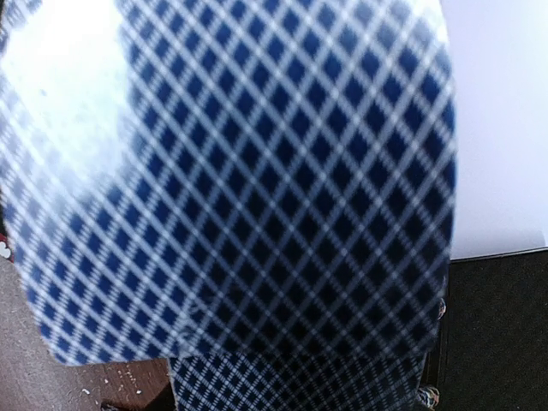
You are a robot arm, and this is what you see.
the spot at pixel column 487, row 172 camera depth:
0.421 m
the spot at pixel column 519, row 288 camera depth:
0.321 m
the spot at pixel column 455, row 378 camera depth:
0.339 m
